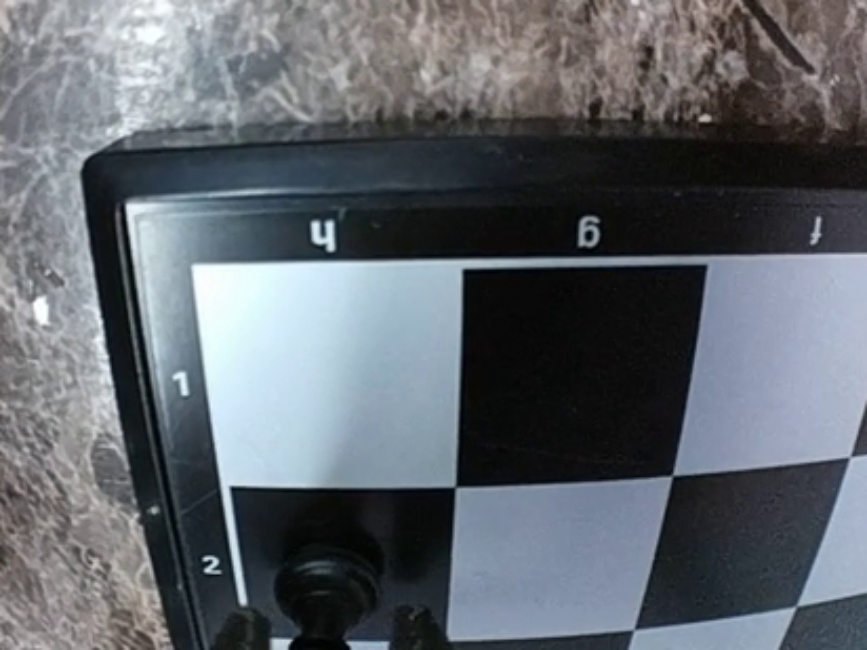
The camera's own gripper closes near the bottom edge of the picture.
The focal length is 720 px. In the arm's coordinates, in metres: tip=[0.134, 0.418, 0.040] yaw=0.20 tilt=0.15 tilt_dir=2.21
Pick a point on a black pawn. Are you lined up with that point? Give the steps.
Black pawn: pixel (327, 587)
Where the gripper would land: (330, 638)
Gap right in the image ≈ -0.001 m
Gap up in the image ≈ 0.005 m
Image right, in the arm's axes = (cos(yaw), sin(yaw)) = (cos(0.20), sin(0.20)) = (0.980, 0.199)
Image up, in the arm's axes = (-sin(yaw), cos(yaw)) = (-0.199, 0.980)
Move = gap right · image right + gap up · image up = -0.001 · (0.980, 0.199) + 0.005 · (-0.199, 0.980) = (-0.002, 0.005) m
Target = tip + move = (0.134, 0.418) + (-0.002, 0.005) = (0.132, 0.423) m
Length of the move = √((-0.002)² + 0.005²) = 0.005 m
Lined up (within 0.02 m)? 0.005 < 0.02, so yes
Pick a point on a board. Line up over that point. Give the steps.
Board: pixel (676, 440)
Where the gripper would land: (330, 638)
Gap right in the image ≈ 0.048 m
Gap up in the image ≈ 0.028 m
Image right, in the arm's axes = (cos(yaw), sin(yaw)) = (cos(0.20), sin(0.20)) = (0.980, 0.199)
Image up, in the arm's axes = (-sin(yaw), cos(yaw)) = (-0.199, 0.980)
Move = gap right · image right + gap up · image up = 0.048 · (0.980, 0.199) + 0.028 · (-0.199, 0.980) = (0.041, 0.037) m
Target = tip + move = (0.134, 0.418) + (0.041, 0.037) = (0.175, 0.455) m
Length of the move = √(0.041² + 0.037²) = 0.055 m
Lined up before moving (within 0.02 m)? 0.055 ≥ 0.02, so no
